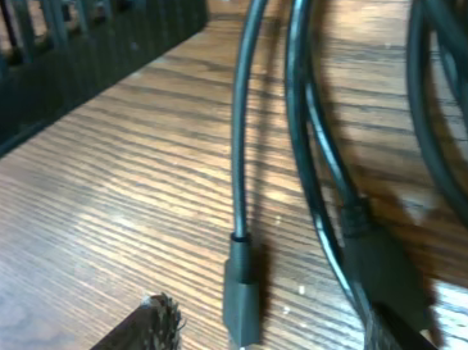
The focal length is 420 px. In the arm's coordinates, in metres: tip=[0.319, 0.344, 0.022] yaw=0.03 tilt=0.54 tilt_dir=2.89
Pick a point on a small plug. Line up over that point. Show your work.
Small plug: pixel (241, 285)
Spot straight below the gripper: (328, 264)
Error right in the picture: about -0.024 m
Error up in the picture: about -0.009 m
Picture right, in the arm's axes = (cos(yaw), sin(yaw)) = (cos(0.03), sin(0.03)) = (1.000, 0.030)
Picture up, in the arm's axes = (-sin(yaw), cos(yaw)) = (-0.030, 1.000)
Move = error right * picture right + error up * picture up = -0.024 * (1.000, 0.030) + (-0.009) * (-0.030, 1.000) = (-0.024, -0.010) m
Target = tip + move = (0.319, 0.344) + (-0.024, -0.010) = (0.295, 0.334) m
Length of the move = sqrt((-0.024)^2 + (-0.010)^2) = 0.026 m
Lined up to begin with (within 0.02 m)? 0.026 >= 0.02, so no
